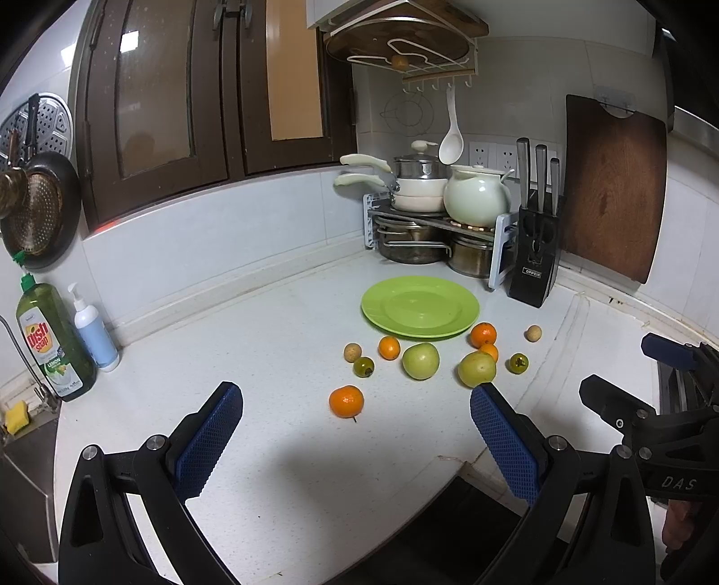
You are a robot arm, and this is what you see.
the point at (x=297, y=515) distance from lens (inches): 8
real distance the point at (x=354, y=540) to the point at (x=555, y=334) (inches): 18
the point at (x=555, y=334) depth from viewpoint (inches): 16
the point at (x=437, y=533) depth (inches): 8
the point at (x=280, y=468) camera distance (inches): 10
